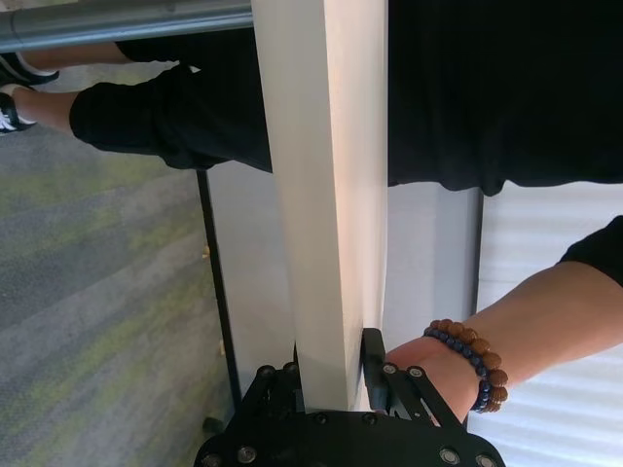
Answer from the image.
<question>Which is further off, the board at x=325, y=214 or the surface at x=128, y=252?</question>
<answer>The surface at x=128, y=252</answer>
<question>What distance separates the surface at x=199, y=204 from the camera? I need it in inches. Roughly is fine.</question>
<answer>57 inches</answer>
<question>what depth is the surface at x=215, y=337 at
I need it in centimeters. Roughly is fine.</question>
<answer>159 centimeters</answer>
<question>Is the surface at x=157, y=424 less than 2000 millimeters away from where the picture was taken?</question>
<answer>Yes</answer>
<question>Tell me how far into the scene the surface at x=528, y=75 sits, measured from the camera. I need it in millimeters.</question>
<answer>388 millimeters</answer>
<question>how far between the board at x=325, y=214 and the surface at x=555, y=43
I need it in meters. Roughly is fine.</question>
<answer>0.40 meters</answer>
